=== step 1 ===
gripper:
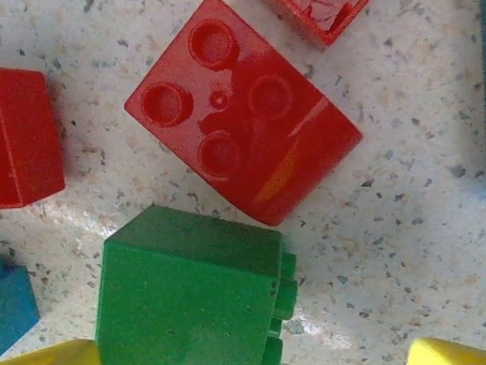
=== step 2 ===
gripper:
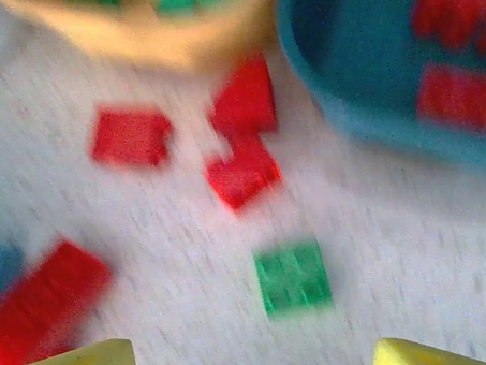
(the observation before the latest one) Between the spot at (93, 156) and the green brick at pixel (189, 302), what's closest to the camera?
green brick at pixel (189, 302)

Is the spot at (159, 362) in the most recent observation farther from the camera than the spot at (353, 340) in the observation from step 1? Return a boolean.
true

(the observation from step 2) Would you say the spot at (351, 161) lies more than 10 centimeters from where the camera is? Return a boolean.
true

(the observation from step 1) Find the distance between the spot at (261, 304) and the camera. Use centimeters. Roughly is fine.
9

